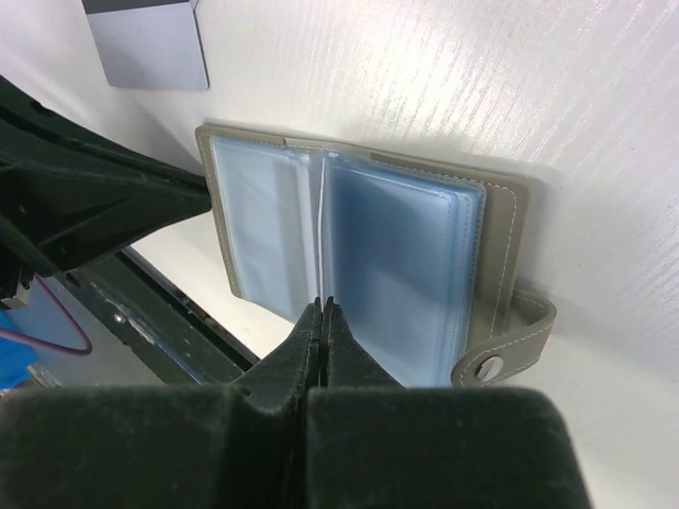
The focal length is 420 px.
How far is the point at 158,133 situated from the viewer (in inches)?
9.10

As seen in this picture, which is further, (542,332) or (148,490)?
(542,332)

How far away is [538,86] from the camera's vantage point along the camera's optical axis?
0.118m

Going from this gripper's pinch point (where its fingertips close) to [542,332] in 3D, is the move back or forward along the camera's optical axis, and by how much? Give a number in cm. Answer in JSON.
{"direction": "back", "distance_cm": 1.9}

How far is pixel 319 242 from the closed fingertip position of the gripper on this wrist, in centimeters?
3.6

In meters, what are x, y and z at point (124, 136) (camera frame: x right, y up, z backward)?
(-0.133, 0.074, -0.252)

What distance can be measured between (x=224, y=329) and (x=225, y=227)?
0.372ft

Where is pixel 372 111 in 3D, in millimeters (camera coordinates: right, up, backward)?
(11, 53, -151)

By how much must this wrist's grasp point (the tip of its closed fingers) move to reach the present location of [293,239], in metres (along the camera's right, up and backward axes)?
(-0.016, 0.028, -0.039)

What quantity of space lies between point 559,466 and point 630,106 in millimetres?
113

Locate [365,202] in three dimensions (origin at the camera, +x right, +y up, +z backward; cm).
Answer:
(0.8, 2.0, -15.3)

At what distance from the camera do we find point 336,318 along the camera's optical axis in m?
0.124

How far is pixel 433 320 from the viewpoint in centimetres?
15.6

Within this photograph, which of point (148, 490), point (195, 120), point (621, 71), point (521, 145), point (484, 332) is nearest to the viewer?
point (148, 490)

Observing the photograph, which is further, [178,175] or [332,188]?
[178,175]

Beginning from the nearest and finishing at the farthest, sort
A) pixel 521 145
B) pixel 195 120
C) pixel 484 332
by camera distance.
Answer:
pixel 521 145, pixel 484 332, pixel 195 120

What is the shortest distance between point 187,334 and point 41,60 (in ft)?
0.702

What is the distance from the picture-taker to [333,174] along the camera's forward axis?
0.161m

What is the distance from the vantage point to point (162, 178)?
8.07 inches

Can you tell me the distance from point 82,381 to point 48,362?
135 millimetres

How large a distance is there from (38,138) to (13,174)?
0.018 m

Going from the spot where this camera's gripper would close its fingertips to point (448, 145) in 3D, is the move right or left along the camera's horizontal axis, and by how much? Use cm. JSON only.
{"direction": "right", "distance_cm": 4.2}

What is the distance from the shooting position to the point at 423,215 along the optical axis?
0.455 feet

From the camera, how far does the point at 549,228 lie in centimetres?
13.4

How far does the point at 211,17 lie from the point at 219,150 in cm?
5.5

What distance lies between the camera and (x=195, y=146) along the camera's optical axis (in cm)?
21.8
